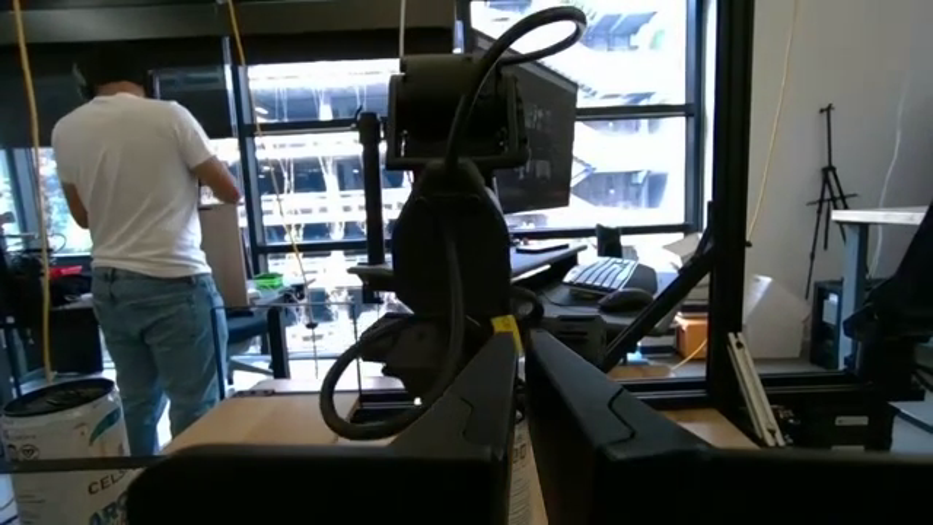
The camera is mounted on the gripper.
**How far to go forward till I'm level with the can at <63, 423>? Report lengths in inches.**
Roughly 5.1 in.

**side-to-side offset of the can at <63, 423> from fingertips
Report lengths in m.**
About 0.251 m to the left.

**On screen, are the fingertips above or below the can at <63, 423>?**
In the image, the fingertips are above the can at <63, 423>.

